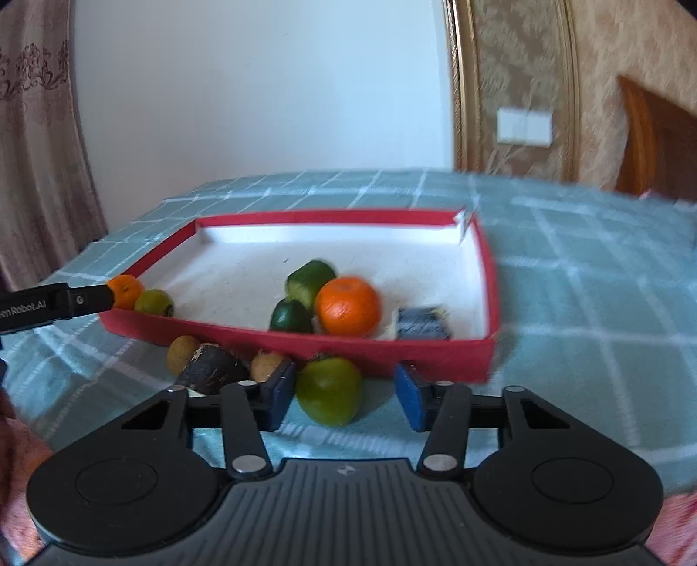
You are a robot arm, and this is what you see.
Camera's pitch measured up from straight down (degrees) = 59
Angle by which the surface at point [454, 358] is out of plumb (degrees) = 1
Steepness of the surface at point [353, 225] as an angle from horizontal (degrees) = 66
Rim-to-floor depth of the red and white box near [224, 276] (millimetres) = 30
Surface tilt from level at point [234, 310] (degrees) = 1
